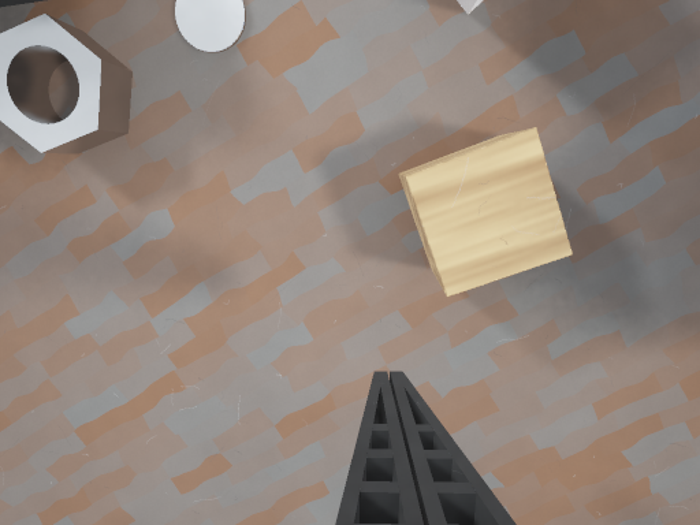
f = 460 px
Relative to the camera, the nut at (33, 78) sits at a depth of 6.5 in.
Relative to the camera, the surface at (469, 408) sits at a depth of 7.6 in.
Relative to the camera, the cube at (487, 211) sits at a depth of 5.4 in.
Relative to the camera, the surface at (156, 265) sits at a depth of 7.3 in.
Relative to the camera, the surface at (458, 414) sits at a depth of 7.6 in.
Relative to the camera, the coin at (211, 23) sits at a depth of 6.5 in.
